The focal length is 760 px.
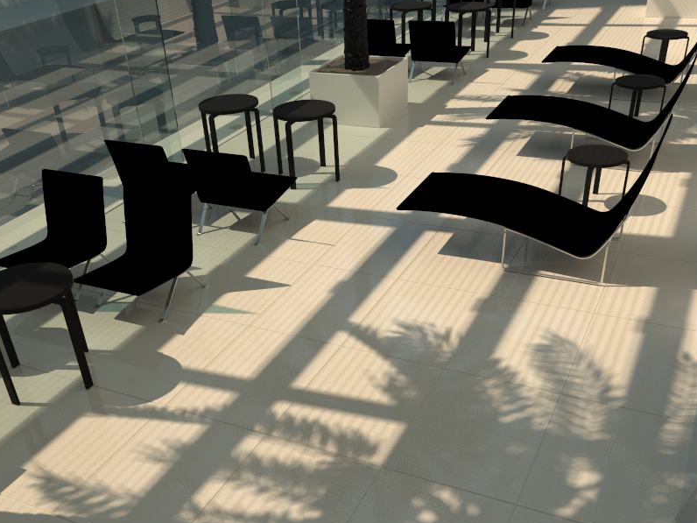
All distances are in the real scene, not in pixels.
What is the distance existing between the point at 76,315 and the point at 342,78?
18.8 feet

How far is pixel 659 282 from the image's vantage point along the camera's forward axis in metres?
6.42

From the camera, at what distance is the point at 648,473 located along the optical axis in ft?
14.4

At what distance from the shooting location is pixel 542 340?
572cm

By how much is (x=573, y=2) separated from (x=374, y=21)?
6804 mm

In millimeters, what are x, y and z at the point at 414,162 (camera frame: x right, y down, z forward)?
(761, -1123, 9198)

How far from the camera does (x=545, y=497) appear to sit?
14.0 ft

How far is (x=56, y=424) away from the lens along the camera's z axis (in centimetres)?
504

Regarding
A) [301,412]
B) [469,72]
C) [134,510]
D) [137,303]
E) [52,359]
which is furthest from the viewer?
[469,72]

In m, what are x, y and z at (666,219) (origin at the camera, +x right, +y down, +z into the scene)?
(3.00, -0.37, 7.48)

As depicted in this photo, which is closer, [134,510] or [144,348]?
[134,510]

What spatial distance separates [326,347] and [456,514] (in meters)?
1.94

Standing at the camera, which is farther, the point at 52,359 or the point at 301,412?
the point at 52,359

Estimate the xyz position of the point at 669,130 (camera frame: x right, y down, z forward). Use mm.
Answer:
(3843, -1525, 9694)

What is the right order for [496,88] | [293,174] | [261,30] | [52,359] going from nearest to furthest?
[52,359] → [293,174] → [261,30] → [496,88]

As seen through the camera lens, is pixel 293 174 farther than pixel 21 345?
Yes

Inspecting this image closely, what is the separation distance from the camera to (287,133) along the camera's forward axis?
8.38m

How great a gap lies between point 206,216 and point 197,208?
11.0 inches

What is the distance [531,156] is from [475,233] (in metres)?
2.18

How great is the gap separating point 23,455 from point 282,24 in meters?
7.37

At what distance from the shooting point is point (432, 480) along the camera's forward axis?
14.5ft

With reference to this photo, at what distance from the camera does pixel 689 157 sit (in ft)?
29.2

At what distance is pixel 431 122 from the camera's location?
34.5 ft
